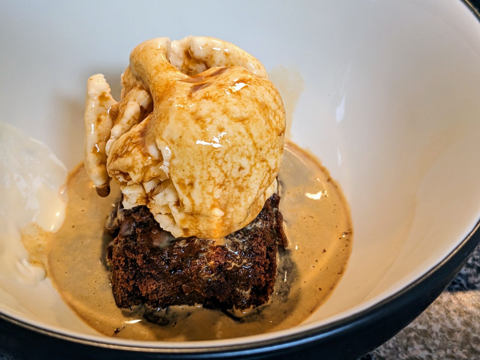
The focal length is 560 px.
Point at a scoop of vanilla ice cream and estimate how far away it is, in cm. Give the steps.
Location: (191, 136)
Edge pixels: (147, 42), (236, 229)
Apparent size = √((236 − 147)² + (229 − 42)²) = 207 px
Real size ≈ 6.2 cm
Depth = focal length × real size / apparent size = 560 × 6.2 / 207 = 16.8 cm
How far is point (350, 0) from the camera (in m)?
0.230
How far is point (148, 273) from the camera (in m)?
0.188
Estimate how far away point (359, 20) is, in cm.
23.0
